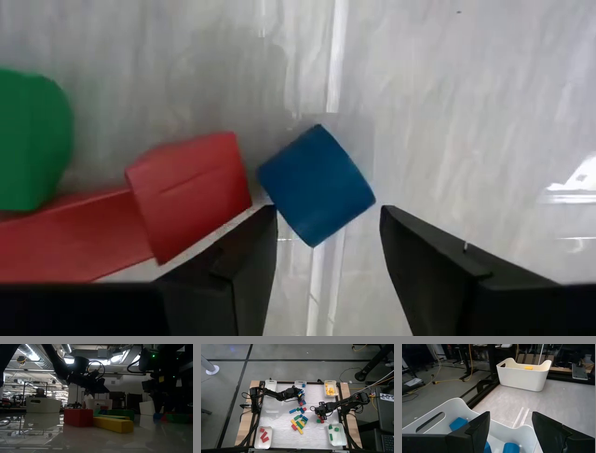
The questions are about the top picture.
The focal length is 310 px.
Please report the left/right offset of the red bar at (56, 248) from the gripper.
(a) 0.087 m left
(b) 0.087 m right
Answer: a
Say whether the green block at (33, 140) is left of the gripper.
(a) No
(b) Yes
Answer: b
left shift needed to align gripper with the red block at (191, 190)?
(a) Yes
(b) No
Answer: a
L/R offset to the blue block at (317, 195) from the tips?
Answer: 0.004 m left
